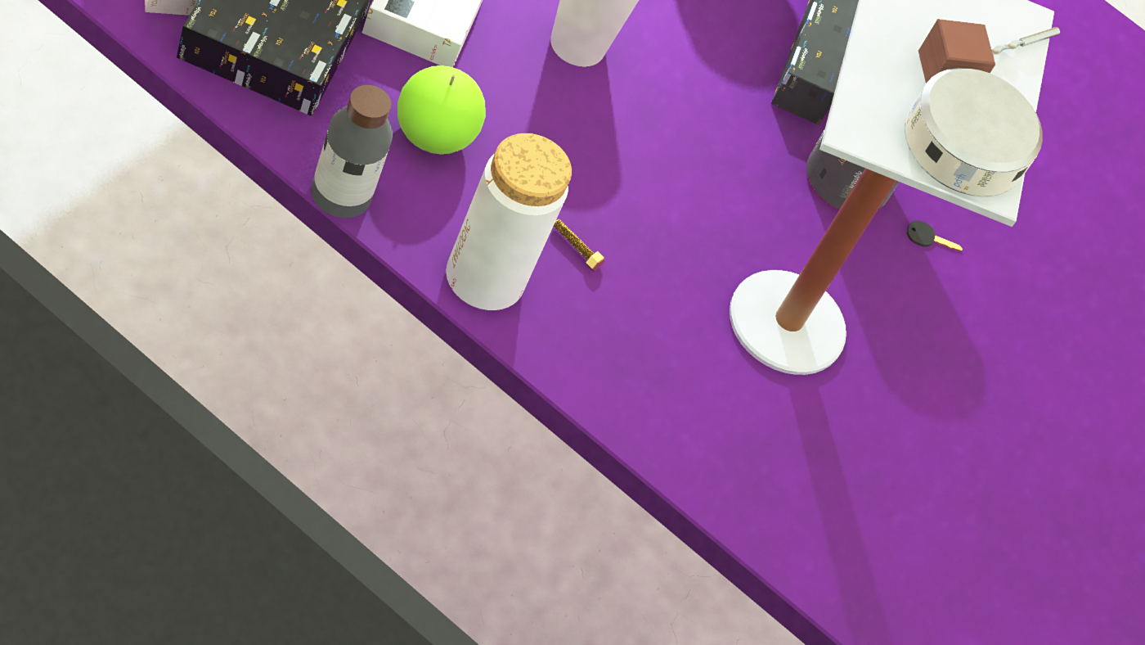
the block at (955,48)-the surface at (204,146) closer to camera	the block at (955,48)
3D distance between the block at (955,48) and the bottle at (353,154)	0.4 m
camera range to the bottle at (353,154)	1.6 m
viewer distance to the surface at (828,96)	1.9 m
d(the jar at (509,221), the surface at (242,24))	0.3 m
